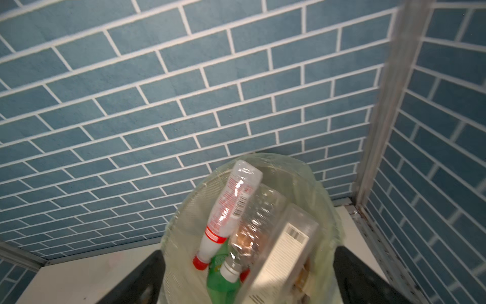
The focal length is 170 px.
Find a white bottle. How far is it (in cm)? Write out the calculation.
Position in the image: (245, 175)
Edge pixels: (198, 269), (251, 165)
Span in the image = √((251 − 198)² + (269 − 165)²) = 117 px
Physical span ≈ 20.0 cm
Distance from the camera = focal length × physical span / span in the image = 170 × 20.0 / 117 = 29.1 cm
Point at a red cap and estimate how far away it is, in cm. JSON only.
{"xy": [200, 265], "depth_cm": 31.0}
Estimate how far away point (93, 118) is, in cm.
35.1
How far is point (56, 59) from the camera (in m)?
0.286
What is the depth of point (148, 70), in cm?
30.7
